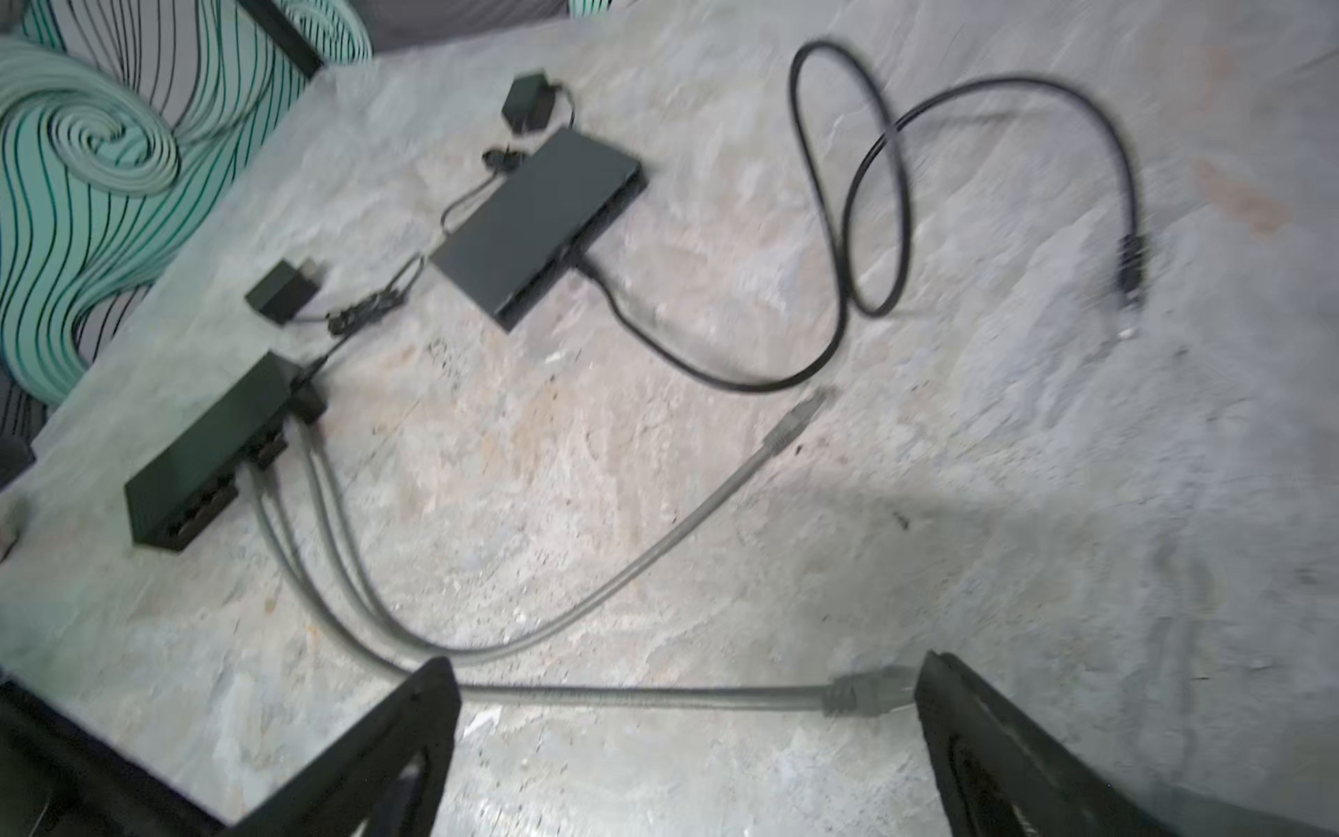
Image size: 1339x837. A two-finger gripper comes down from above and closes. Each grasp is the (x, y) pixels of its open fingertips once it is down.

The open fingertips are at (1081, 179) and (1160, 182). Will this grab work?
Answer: No

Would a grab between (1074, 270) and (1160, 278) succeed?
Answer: Yes

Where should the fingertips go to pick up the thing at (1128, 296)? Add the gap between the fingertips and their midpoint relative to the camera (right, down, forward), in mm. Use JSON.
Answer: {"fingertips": [[1082, 256], [1155, 260]], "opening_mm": 31, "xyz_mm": [223, -75, 245]}

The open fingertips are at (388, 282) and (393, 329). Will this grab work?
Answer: Yes

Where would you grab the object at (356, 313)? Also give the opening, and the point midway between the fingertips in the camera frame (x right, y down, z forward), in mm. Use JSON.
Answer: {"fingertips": [[333, 345], [414, 294]], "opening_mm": 81, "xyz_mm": [-269, -72, 400]}

